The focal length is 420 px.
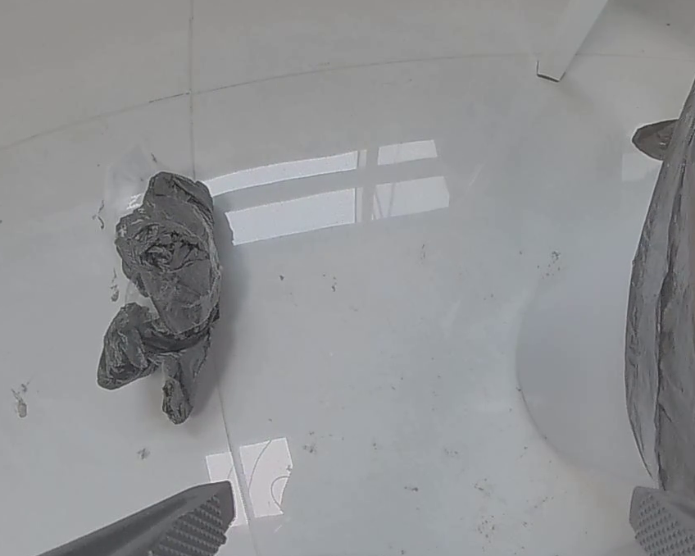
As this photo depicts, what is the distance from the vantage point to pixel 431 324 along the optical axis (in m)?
0.334

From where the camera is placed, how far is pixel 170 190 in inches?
11.65

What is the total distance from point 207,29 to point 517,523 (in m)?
0.559

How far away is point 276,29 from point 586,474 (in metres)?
0.524

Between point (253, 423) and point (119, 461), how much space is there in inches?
4.67

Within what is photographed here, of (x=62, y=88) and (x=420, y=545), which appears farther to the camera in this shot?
(x=62, y=88)

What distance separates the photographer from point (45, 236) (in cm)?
35.9

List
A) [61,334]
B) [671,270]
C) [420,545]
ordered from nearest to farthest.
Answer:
[671,270] → [420,545] → [61,334]

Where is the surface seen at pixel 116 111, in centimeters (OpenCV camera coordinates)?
(-23.4, -16.3, 39.1)

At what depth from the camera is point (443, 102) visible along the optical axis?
1.275 ft

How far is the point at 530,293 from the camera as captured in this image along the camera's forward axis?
33.9 centimetres

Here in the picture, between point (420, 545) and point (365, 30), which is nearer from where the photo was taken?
point (420, 545)

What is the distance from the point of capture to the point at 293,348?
33.1 centimetres

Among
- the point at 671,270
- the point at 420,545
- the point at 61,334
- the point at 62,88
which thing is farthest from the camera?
the point at 62,88

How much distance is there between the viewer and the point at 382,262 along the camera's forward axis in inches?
13.70

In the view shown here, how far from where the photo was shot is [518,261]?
34.7cm

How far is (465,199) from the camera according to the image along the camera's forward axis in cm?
36.2

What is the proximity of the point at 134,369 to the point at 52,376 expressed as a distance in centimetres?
14.2

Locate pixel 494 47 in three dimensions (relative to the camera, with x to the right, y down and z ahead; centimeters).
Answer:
(15.2, -25.4, 40.9)

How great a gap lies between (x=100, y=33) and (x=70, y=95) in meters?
0.088

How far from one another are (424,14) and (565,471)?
1.579 ft

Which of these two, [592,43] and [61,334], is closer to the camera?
[61,334]

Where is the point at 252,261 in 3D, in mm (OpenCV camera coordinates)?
(-79, -14, 350)
